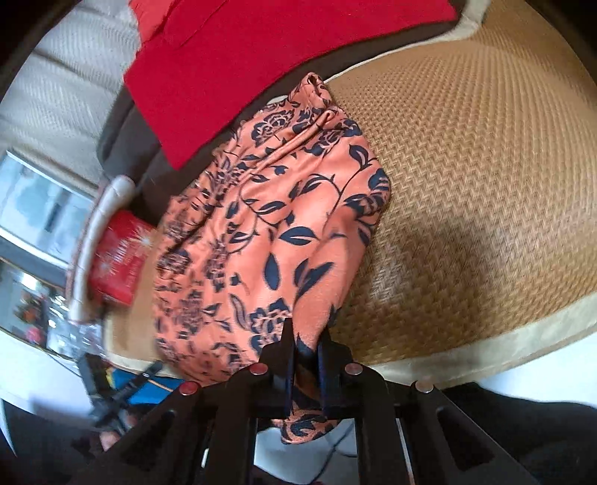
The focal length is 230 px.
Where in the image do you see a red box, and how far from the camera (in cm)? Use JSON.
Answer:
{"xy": [119, 254], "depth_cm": 66.4}

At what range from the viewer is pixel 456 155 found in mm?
162

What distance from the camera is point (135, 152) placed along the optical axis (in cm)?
66.7

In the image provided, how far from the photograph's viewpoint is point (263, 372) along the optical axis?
7.7cm

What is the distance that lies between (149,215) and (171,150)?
0.353 metres

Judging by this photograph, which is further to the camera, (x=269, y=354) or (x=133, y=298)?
(x=133, y=298)

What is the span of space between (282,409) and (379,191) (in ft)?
0.592

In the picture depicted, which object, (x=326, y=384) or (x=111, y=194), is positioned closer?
(x=326, y=384)

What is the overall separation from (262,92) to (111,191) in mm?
672

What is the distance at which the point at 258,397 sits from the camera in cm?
7.0

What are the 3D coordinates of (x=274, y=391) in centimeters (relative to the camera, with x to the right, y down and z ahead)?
(-0.9, 4.6, 7.3)

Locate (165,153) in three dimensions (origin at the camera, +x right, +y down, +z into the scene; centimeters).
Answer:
(-46.6, -37.4, 62.3)

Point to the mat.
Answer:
(477,179)

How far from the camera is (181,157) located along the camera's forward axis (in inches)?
24.39

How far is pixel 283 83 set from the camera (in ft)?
1.400

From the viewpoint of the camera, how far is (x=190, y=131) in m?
0.558

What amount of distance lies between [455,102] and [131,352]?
0.958m

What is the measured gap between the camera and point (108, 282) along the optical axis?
62.2 cm

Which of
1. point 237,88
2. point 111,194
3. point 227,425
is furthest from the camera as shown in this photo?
point 111,194
